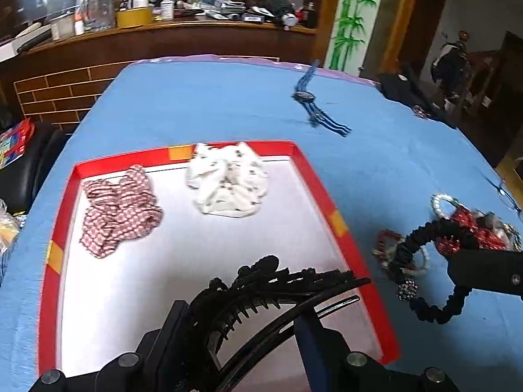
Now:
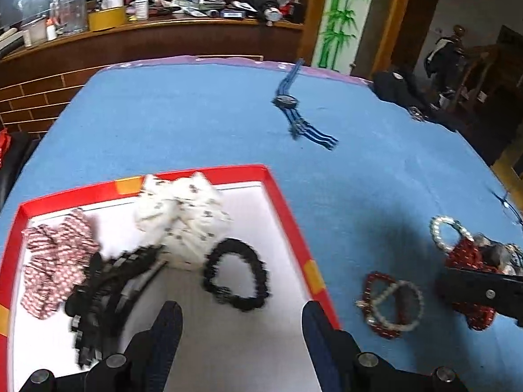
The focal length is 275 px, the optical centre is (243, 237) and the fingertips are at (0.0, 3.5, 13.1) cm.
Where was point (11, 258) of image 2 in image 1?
[66, 209]
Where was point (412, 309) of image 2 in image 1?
[419, 261]
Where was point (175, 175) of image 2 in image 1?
[221, 144]
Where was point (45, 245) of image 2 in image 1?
[108, 192]
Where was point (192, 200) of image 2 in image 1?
[238, 161]
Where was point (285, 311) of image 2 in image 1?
[314, 252]
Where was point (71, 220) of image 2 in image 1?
[133, 172]
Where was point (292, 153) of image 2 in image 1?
[312, 137]
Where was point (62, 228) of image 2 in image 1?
[124, 179]
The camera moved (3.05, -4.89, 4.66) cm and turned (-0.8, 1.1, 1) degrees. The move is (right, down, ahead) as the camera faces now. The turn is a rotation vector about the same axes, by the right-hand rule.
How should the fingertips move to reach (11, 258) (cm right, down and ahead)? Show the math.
Match in image 1: (66, 209)
Lens distortion: too large to triangulate
Estimated depth: about 18.4 cm
Right of the camera: about -21.2 cm
Down from the camera: about 1.9 cm
From the fingertips = (right, down, depth) - fingertips = (-21.2, 1.9, 18.4) - (0.0, 3.5, 13.1) = (-21.2, -1.6, 5.3) cm
Is that point where the fingertips would close? no
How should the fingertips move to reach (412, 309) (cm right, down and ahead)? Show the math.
Match in image 1: (419, 261)
Lens distortion: too large to triangulate
Estimated depth: about 22.1 cm
Right of the camera: about 16.3 cm
Down from the camera: about 7.0 cm
From the fingertips = (right, down, depth) - fingertips = (16.3, 7.0, 22.1) - (0.0, 3.5, 13.1) = (16.3, 3.5, 9.0) cm
Is that point where the fingertips would close? no
